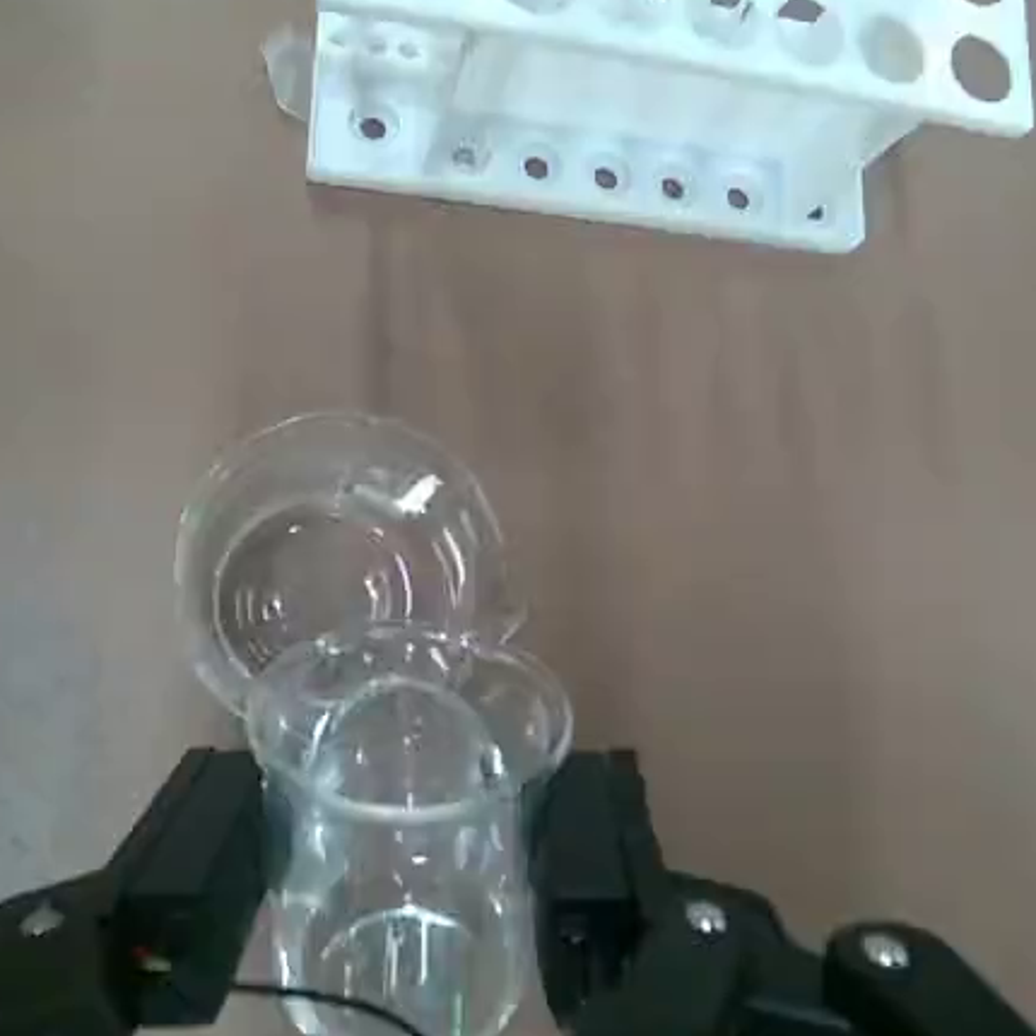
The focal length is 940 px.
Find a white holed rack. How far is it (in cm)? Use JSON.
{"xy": [617, 124], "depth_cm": 35.1}
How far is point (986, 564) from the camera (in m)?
0.367
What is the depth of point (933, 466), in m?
0.370
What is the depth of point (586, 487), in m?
0.337
